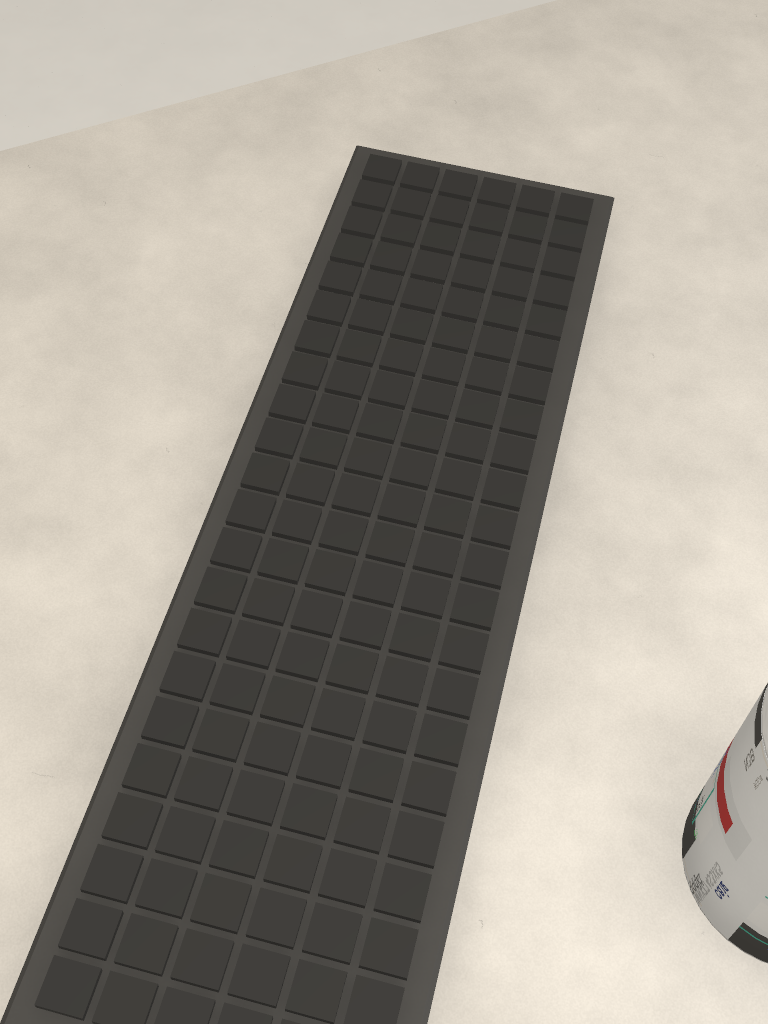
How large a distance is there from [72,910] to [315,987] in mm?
83

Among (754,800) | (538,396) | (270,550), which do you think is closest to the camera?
(754,800)

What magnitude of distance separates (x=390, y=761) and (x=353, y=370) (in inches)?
7.09

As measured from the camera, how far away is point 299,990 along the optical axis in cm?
41.5

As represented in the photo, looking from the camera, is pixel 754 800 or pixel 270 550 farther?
pixel 270 550

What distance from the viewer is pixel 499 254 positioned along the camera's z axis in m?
0.608

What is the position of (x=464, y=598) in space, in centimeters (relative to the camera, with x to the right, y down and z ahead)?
(3.1, 3.3, 49.9)

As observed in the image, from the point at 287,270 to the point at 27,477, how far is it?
0.160m

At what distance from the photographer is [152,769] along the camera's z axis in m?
0.455

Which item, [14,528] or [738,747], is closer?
[738,747]

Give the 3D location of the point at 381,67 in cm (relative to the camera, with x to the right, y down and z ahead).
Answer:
(-0.1, -23.9, 70.4)

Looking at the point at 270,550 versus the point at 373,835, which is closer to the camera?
the point at 373,835

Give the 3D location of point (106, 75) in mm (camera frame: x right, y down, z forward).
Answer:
(-370, -581, 1741)

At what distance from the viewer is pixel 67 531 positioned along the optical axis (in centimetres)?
52.9

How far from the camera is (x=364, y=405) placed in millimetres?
554

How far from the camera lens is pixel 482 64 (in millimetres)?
709

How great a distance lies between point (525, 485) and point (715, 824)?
167 millimetres

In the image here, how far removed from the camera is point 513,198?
2.066 ft

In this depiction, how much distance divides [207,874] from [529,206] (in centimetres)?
35.0

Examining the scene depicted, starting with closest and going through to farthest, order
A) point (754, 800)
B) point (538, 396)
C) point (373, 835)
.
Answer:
point (754, 800), point (373, 835), point (538, 396)

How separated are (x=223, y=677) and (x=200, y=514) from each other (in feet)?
0.283

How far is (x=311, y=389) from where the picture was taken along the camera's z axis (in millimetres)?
558

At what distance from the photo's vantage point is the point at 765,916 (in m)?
0.412
